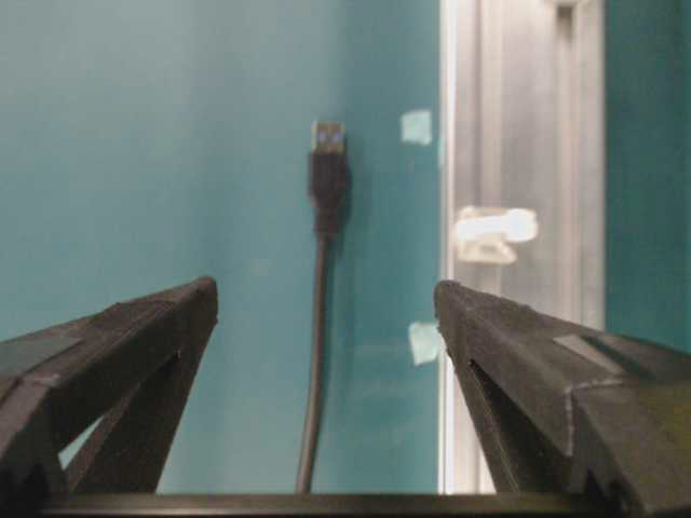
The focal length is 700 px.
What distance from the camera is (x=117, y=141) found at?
0.298 metres

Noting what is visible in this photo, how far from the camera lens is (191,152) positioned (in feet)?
0.975

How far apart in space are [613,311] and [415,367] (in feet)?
0.278

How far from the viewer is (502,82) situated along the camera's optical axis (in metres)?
0.275

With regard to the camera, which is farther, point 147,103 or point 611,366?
point 147,103

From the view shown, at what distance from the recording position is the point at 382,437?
295 millimetres

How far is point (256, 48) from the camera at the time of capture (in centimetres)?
29.9

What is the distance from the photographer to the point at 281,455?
29.6 cm

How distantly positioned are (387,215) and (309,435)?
96mm

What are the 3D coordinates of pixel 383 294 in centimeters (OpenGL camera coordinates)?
(1.4, -0.8, -29.6)

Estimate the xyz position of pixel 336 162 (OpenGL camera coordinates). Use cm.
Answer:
(-0.6, 4.6, -29.0)

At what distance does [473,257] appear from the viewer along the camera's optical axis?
27.0cm

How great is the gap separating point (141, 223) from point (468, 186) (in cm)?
13.5

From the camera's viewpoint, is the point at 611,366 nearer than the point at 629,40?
Yes

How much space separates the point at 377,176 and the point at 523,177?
6.0 cm

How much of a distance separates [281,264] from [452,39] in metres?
0.114

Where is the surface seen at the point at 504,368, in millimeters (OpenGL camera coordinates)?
(24, -14, -110)

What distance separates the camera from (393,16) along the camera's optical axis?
299 mm

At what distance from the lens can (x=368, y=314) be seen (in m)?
0.296

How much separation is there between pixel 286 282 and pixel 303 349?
29mm
